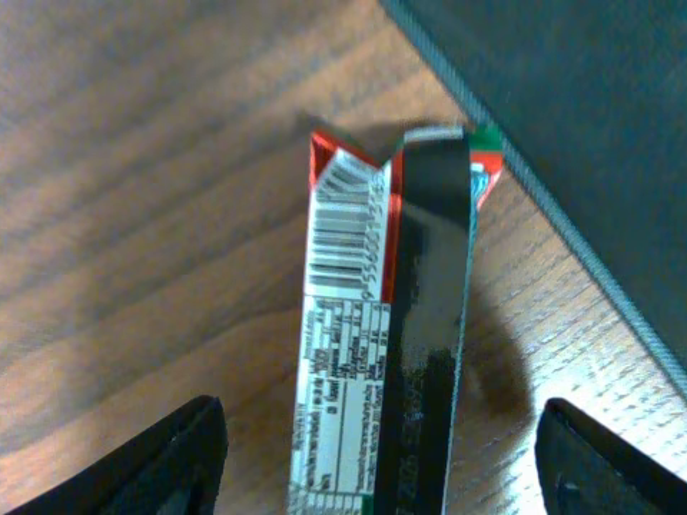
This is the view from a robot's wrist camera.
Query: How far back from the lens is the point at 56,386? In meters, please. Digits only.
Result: 0.106
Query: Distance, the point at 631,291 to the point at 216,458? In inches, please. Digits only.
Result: 3.8
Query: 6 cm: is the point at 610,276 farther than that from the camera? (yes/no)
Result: Yes
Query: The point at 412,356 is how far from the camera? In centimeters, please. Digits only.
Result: 8.1
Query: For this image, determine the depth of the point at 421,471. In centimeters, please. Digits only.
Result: 8.2
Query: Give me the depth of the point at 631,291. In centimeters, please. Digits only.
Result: 9.9
